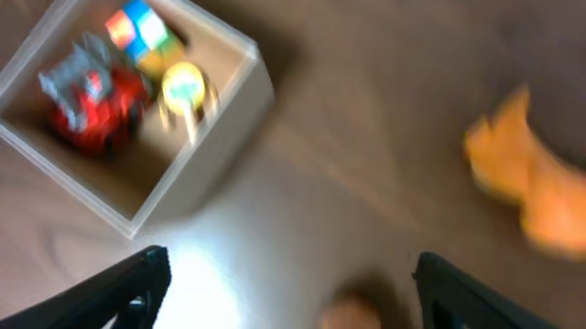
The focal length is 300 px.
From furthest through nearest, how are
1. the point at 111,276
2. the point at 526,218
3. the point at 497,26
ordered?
1. the point at 497,26
2. the point at 526,218
3. the point at 111,276

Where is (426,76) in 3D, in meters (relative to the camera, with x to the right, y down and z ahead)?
(0.156, -0.100, 0.339)

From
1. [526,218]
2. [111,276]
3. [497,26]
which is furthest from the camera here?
[497,26]

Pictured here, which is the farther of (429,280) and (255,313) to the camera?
(255,313)

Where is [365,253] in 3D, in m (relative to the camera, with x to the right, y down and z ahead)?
(0.081, 0.098, 0.319)

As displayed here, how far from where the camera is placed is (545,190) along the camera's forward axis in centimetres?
28.4

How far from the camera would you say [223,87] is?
351mm

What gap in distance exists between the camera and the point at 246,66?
9.88 inches

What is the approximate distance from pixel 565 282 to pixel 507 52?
0.25m

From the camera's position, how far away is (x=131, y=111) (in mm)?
327

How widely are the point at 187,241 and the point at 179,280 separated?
0.04 m

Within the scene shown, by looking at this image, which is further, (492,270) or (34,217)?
(34,217)

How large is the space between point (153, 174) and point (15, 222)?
191 mm

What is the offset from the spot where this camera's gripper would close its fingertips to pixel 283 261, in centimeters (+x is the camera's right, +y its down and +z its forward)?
(-0.7, 7.3, 23.1)

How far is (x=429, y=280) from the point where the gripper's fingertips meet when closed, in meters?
0.04

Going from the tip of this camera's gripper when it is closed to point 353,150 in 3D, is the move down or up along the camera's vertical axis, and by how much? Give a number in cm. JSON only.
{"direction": "up", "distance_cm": 4.9}

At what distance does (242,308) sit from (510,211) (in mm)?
307

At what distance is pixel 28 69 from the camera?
273mm

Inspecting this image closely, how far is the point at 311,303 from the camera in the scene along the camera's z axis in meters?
0.32

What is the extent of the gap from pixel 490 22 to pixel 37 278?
2.017ft

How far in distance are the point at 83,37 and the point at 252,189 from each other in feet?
0.76

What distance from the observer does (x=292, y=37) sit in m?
0.36

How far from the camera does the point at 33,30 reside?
0.38 meters

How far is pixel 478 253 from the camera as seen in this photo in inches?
12.23

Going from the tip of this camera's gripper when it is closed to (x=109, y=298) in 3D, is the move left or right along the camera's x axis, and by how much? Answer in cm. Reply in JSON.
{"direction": "left", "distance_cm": 4.1}

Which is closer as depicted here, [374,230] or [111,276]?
[111,276]

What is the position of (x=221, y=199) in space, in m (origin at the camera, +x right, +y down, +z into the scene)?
(-0.079, 0.042, 0.339)
